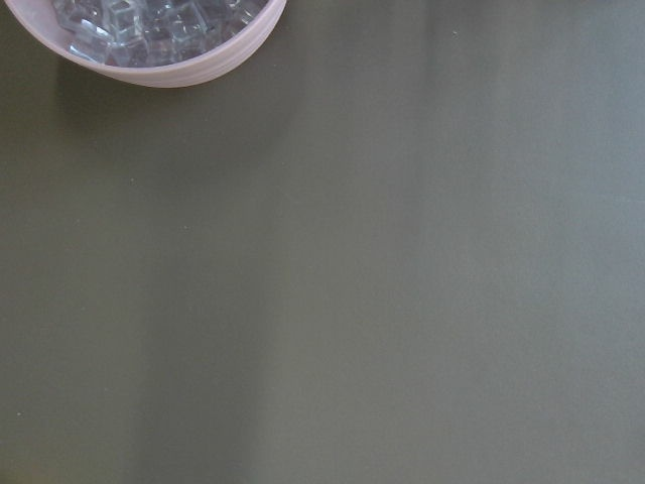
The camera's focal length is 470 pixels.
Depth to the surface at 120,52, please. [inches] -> about 12.7 in
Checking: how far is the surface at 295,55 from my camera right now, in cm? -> about 37.4 cm
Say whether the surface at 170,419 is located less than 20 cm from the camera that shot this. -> no
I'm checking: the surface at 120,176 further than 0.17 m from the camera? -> yes
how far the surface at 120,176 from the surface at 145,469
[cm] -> about 22.5 cm
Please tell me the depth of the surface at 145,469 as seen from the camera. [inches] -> about 13.8 in
